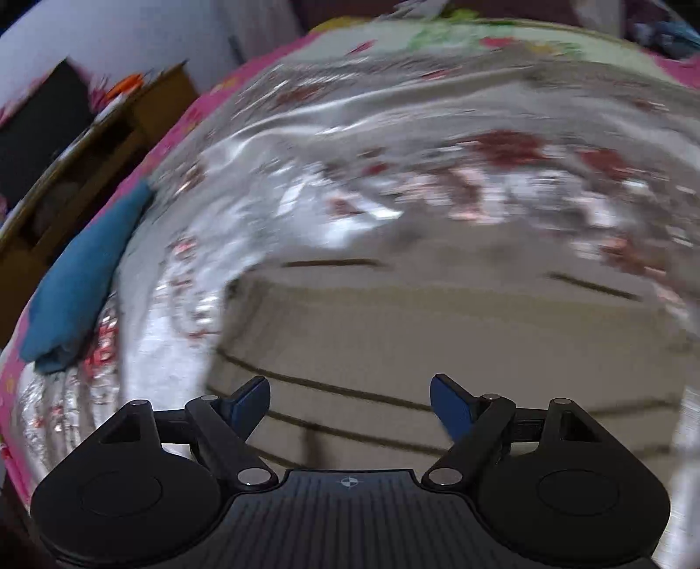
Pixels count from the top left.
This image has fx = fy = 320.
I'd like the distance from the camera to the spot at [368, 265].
27.3 cm

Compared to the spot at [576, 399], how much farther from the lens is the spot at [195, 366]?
10.6 cm

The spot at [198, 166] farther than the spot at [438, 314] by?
24.1 cm

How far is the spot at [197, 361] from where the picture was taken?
27.5 cm

